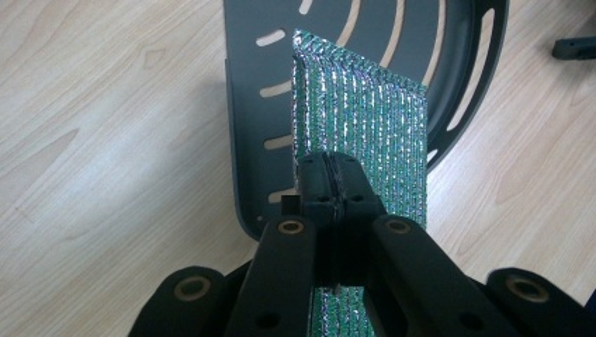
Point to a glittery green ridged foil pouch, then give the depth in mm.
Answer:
[366, 120], 149 mm

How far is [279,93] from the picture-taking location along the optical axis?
238 millimetres

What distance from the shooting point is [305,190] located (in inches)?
3.46

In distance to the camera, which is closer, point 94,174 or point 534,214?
point 94,174

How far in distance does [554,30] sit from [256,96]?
0.30 metres

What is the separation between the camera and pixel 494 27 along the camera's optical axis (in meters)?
0.24

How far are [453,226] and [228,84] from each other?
0.712ft

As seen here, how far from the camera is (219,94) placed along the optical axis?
0.23 meters

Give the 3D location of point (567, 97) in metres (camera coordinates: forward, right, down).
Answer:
(0.288, 0.258, -0.067)

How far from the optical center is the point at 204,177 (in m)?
0.22

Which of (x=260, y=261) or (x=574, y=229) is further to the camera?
(x=574, y=229)

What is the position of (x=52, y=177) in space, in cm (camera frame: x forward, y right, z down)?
(20.6, -16.7, 0.7)

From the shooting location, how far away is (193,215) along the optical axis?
0.22 m

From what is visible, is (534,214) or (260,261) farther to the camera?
(534,214)

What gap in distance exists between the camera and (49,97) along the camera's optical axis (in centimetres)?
21.0

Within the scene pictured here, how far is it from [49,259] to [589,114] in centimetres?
46.9

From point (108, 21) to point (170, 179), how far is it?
124mm

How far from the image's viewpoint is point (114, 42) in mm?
220
